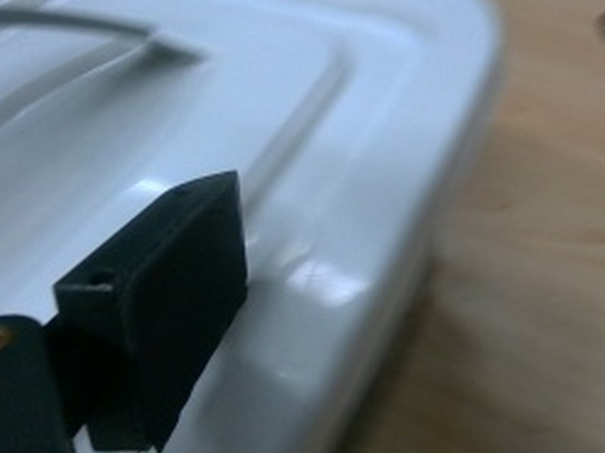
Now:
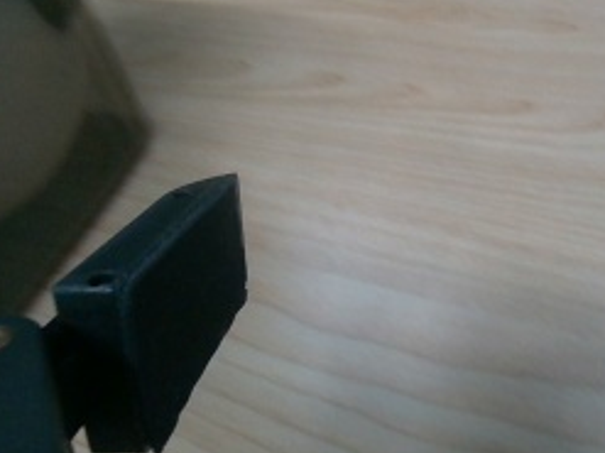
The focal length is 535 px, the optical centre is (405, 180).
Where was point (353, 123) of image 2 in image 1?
out of view
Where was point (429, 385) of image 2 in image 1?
out of view
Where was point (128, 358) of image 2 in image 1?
on the gripper
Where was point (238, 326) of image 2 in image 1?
out of view
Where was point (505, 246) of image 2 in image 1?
out of view
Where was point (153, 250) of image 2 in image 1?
on the gripper
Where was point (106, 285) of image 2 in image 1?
on the gripper
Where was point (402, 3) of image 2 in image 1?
out of view
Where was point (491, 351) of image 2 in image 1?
out of view
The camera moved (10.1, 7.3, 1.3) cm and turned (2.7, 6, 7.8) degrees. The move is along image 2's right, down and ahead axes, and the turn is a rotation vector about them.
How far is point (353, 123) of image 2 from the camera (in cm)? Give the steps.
In image 1: out of view, so can't triangulate
Depth ≈ 22.1 cm
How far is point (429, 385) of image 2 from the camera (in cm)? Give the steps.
In image 1: out of view, so can't triangulate
Depth ≈ 15.0 cm
